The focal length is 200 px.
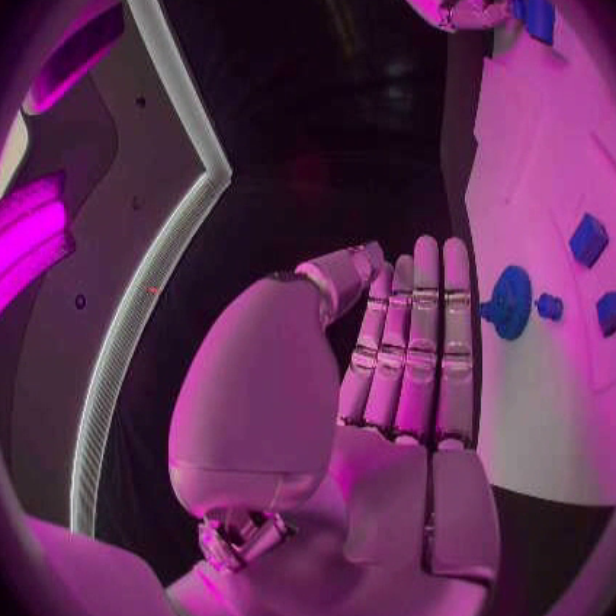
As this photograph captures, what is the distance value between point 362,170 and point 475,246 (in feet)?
2.417

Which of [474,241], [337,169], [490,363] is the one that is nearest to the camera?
[490,363]

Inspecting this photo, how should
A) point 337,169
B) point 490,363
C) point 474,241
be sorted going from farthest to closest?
point 337,169 → point 474,241 → point 490,363

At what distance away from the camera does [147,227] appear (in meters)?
1.114

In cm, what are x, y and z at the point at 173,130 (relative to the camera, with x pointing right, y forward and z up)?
(-95.8, 100.1, 99.0)

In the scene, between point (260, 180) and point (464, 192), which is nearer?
point (464, 192)

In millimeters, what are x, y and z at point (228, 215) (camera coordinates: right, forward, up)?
(-497, 1139, 458)

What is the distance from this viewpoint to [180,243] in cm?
124.7

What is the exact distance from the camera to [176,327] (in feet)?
3.382

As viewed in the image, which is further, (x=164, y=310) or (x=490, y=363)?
(x=164, y=310)

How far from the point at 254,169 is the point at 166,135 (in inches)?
27.34

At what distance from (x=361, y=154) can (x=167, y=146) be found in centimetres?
129.1

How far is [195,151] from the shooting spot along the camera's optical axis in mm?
1157

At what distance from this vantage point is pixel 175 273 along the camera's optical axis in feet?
4.017

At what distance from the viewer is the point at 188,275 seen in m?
1.131

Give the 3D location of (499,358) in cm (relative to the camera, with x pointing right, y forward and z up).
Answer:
(19.9, 14.5, -4.2)

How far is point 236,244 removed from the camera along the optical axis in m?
1.002

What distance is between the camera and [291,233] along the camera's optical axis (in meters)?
0.857

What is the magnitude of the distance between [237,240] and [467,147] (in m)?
1.014

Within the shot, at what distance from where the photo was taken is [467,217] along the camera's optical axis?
0.858 ft

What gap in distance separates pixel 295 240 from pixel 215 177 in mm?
949

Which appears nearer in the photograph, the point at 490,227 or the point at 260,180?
the point at 490,227

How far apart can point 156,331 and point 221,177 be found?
0.995 meters
